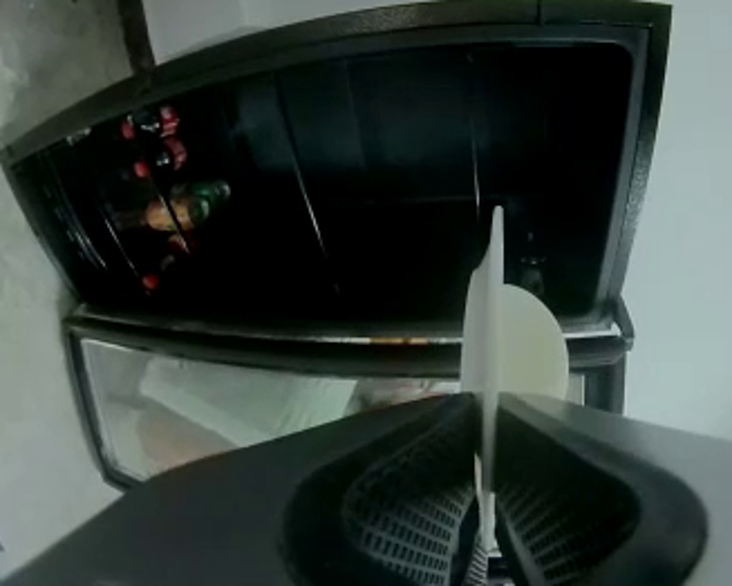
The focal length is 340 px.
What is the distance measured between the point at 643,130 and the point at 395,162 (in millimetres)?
442

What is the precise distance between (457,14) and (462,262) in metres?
0.345

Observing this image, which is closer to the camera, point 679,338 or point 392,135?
point 392,135

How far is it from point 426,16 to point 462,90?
0.313 meters

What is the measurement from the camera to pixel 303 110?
568mm

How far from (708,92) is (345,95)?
0.741 m

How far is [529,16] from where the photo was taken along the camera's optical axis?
0.550ft

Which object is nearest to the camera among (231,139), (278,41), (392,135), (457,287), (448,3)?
(448,3)

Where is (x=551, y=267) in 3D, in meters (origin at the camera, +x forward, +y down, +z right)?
(0.367, -0.026, 0.222)

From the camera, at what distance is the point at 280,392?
2.027 ft

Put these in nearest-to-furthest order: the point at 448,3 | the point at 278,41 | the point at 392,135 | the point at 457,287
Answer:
the point at 448,3 < the point at 278,41 < the point at 457,287 < the point at 392,135

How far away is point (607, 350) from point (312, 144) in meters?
0.581

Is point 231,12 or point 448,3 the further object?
point 231,12

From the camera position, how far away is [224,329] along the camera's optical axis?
1.646ft

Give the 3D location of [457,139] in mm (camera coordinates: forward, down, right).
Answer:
(517, -259, 144)

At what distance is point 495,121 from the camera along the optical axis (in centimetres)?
47.5

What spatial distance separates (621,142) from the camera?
20.4cm

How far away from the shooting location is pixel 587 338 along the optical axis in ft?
1.049

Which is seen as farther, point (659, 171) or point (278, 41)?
point (659, 171)

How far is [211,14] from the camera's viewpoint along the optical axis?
23.77 inches

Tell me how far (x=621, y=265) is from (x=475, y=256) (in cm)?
22.5

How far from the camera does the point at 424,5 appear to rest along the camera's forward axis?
19.0 centimetres

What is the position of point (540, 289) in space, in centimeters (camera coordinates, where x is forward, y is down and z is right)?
(37.1, 0.1, 20.6)
